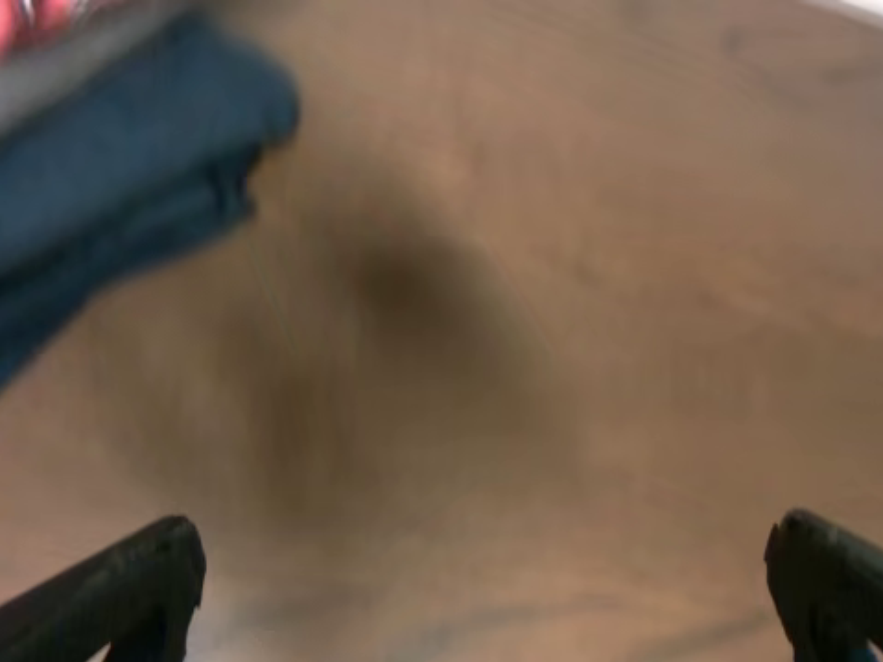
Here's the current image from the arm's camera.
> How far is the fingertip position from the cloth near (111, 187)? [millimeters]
240 mm
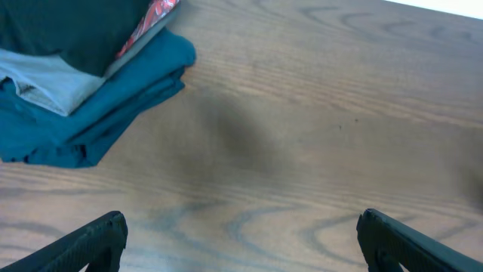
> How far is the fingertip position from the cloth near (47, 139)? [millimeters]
333 mm
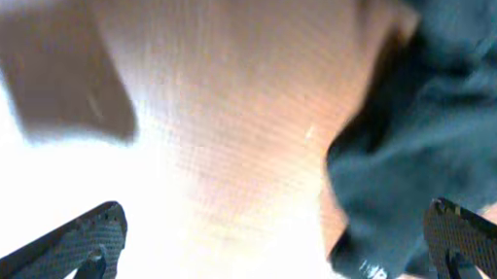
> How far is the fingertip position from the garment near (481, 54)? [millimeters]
156 mm
